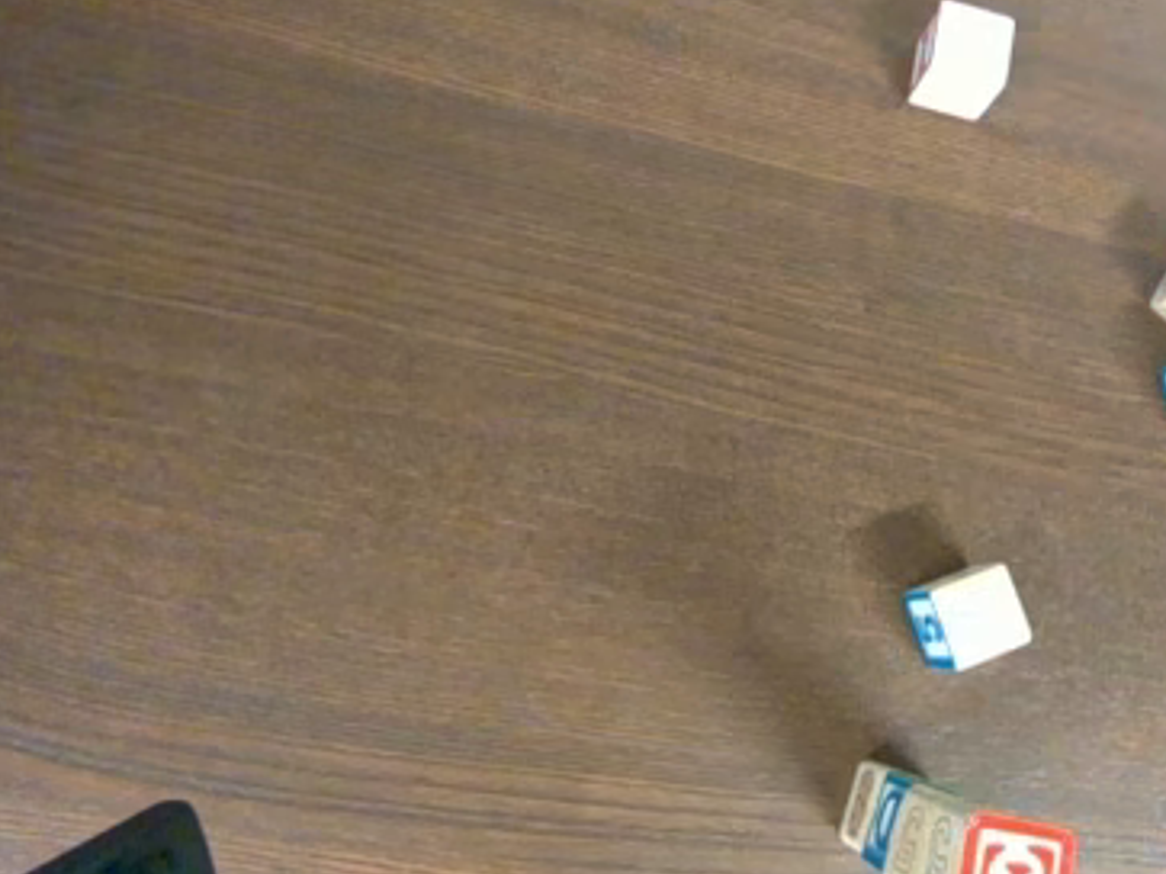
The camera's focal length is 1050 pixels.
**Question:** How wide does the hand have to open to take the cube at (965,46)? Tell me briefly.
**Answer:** Looks like 3.6 centimeters.

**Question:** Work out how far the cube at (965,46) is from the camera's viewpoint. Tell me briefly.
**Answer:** Roughly 40.5 centimeters from the viewpoint.

